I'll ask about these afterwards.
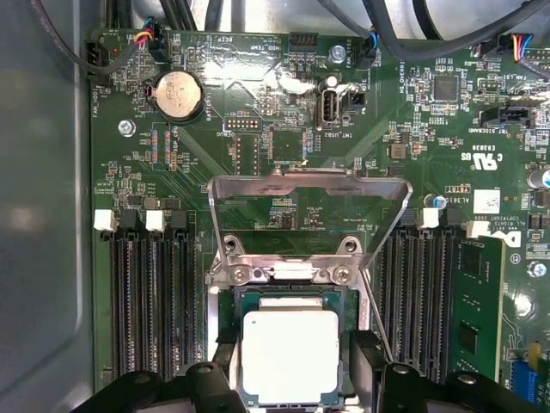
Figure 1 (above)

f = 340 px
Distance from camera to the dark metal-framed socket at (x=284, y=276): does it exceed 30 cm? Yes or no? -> no
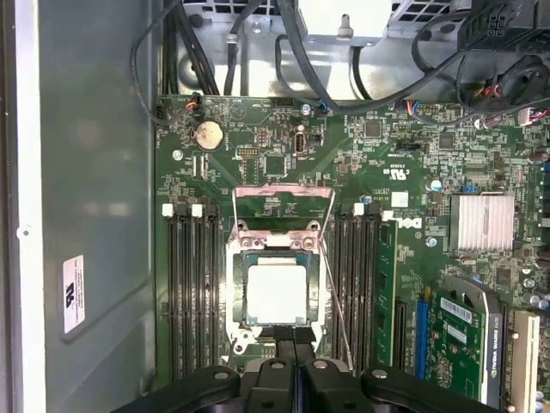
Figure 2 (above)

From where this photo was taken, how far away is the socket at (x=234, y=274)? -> approx. 25.8 cm
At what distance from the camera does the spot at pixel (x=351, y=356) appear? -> approx. 26.7 cm
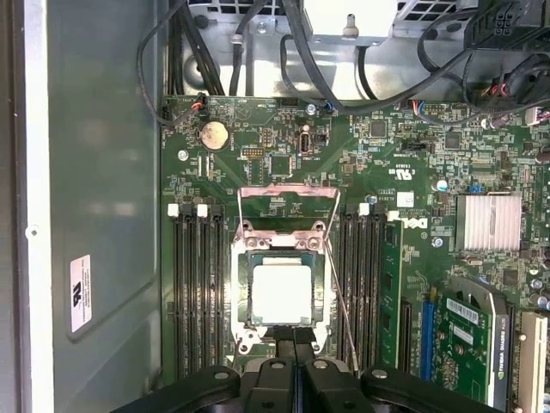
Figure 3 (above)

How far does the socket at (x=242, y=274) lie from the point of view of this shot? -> approx. 25.8 cm
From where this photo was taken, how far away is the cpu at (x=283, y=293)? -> approx. 25.5 cm
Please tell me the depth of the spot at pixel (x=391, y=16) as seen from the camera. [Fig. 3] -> approx. 17.4 cm
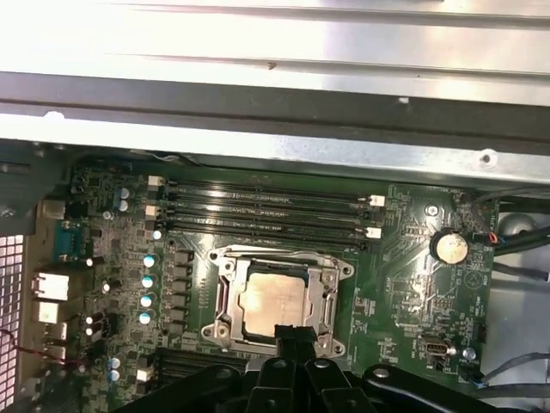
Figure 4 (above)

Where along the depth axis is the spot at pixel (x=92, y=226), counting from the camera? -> approx. 25.5 cm
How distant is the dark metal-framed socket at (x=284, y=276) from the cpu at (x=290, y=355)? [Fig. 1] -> approx. 3.5 cm
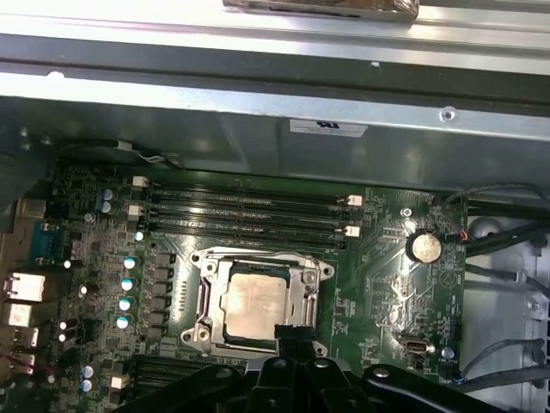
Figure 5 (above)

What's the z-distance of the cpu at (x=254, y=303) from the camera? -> approx. 23.5 cm
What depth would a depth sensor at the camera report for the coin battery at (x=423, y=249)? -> approx. 23.6 cm
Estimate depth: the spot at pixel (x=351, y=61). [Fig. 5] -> approx. 9.8 cm
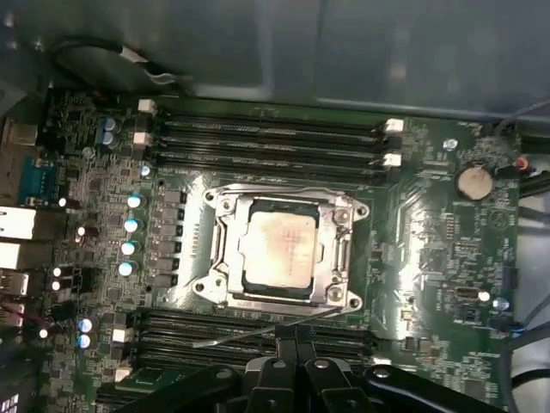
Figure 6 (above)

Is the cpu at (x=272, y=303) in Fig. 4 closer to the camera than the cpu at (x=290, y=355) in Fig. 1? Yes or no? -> no
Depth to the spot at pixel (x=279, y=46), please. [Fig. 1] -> approx. 15.5 cm
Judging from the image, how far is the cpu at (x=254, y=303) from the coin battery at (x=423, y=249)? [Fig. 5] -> approx. 12.3 cm
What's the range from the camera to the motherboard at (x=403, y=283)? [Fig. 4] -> approx. 23.4 cm
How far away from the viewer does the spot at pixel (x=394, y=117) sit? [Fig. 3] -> approx. 26.0 cm
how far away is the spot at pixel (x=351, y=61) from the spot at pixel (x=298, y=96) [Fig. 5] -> approx. 1.8 cm
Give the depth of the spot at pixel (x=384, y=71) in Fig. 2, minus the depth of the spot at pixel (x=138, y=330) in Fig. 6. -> 7.2 cm
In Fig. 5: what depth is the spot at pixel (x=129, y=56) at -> approx. 10.1 cm
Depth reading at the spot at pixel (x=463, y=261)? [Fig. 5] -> approx. 24.0 cm
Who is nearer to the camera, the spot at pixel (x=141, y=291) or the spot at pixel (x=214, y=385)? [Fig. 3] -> the spot at pixel (x=214, y=385)
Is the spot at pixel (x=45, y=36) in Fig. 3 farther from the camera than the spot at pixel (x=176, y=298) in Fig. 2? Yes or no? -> no
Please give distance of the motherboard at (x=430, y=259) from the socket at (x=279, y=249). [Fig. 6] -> approx. 9.3 cm
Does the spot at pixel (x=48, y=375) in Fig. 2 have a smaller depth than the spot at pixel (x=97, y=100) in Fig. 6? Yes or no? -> yes
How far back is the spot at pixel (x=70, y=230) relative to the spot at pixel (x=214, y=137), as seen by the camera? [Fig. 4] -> approx. 16.1 cm
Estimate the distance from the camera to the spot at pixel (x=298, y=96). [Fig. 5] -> approx. 9.9 cm
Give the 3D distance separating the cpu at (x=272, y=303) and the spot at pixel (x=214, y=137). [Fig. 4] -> approx. 16.7 cm
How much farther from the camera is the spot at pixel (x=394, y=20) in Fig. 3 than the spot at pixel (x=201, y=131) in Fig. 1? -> 10.7 cm
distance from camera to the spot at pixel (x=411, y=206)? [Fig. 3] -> approx. 26.3 cm
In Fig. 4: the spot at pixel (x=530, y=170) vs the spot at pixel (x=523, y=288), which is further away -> the spot at pixel (x=523, y=288)
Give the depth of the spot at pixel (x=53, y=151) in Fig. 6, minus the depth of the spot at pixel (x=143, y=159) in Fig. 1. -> 6.2 cm
